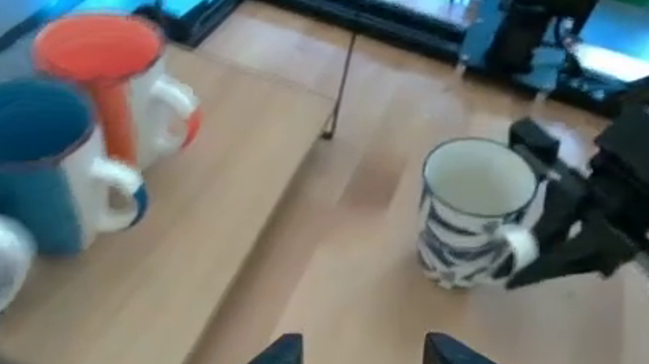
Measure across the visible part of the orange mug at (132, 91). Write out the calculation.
Real span ≈ 12.1 cm
Edges: (72, 15), (179, 149)
Span in the image = √((179 - 72)² + (149 - 15)²) = 171 px
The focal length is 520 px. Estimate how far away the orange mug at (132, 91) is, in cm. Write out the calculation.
Distance = focal length × real span / span in the image = 520 × 12.1 / 171 = 36.8 cm
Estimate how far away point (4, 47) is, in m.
1.887
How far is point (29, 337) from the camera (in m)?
0.336
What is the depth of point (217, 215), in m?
0.420
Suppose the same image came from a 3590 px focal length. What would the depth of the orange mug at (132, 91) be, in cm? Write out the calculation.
Distance = focal length × real span / span in the image = 3590 × 12.1 / 171 = 254.0 cm
